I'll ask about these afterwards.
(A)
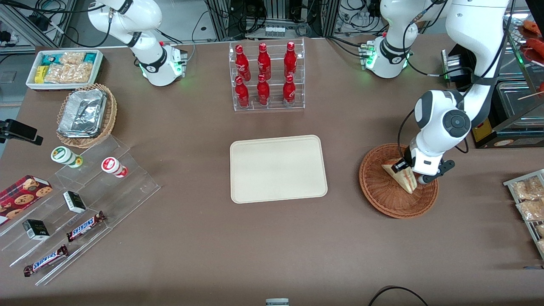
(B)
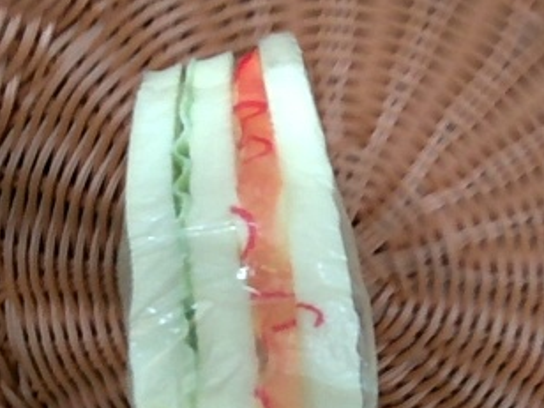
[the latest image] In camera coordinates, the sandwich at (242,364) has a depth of 139mm.
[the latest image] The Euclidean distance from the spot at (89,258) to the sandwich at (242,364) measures 99mm.
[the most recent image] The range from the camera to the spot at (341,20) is 208mm.
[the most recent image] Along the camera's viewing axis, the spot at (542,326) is 214mm out.
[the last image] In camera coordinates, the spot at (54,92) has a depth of 215mm.
